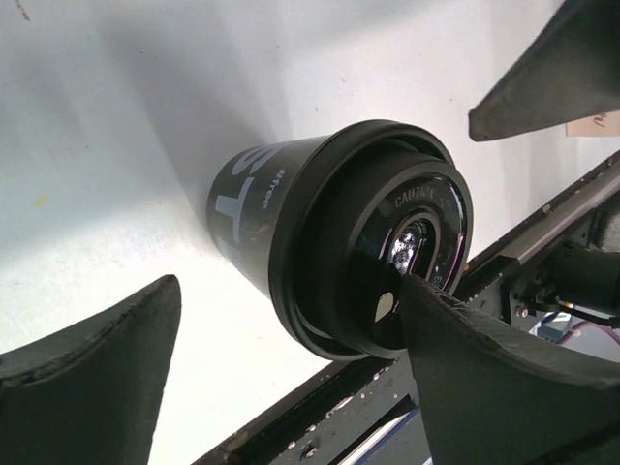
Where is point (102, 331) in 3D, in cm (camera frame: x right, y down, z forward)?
(-4.6, 2.2, 9.0)

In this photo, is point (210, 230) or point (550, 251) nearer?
point (210, 230)

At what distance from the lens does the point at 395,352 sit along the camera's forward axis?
0.487 ft

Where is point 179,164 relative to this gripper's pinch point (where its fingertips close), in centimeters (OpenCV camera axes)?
(-5.6, -5.2, 5.1)

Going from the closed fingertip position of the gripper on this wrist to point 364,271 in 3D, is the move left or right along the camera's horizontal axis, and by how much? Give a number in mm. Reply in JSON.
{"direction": "right", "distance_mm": 25}

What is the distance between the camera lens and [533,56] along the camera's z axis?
17.0cm

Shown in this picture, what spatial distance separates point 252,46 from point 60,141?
4.08 inches

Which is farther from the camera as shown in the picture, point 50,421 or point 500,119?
point 500,119

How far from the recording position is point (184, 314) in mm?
215

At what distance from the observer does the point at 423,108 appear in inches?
11.66

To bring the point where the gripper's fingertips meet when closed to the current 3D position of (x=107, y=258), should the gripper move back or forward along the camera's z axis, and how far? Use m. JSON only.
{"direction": "forward", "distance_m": 0.038}

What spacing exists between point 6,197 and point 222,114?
101mm

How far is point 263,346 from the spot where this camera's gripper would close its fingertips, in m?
0.114

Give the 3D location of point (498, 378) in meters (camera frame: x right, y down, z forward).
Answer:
(0.036, 0.028, 0.080)

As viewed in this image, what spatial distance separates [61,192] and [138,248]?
0.135 feet

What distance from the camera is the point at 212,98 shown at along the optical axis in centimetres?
20.4

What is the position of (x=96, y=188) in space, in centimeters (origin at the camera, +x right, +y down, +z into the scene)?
(-9.4, -1.9, 17.9)

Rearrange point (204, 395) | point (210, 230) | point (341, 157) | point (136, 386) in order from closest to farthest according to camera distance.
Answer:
point (136, 386) < point (341, 157) < point (210, 230) < point (204, 395)

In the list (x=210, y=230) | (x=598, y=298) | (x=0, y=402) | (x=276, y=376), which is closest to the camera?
(x=0, y=402)

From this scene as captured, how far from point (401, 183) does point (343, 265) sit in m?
0.032

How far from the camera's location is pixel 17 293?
0.551 ft

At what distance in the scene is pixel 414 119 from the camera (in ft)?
0.960

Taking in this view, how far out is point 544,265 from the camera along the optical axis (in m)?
0.425

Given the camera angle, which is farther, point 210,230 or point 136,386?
point 210,230

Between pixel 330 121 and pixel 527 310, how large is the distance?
30.2cm

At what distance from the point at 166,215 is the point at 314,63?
0.390 ft

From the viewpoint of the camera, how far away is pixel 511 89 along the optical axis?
0.175 m
